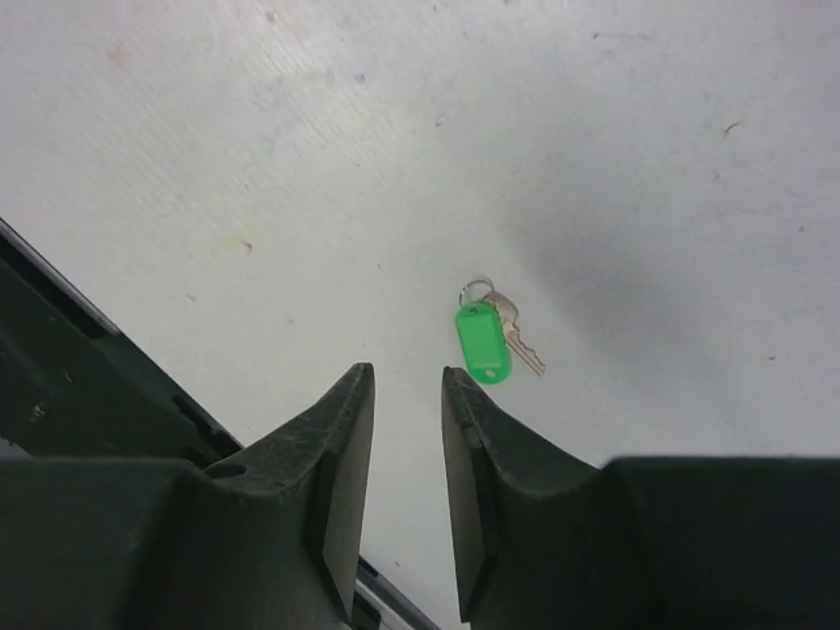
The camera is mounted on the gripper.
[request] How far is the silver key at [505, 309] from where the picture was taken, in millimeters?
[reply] roughly 255 millimeters
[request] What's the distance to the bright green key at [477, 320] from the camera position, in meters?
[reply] roughly 0.257 meters
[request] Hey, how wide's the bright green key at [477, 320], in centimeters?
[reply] roughly 2.1 centimeters
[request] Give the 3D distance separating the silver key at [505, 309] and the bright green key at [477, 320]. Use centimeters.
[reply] roughly 1.5 centimeters
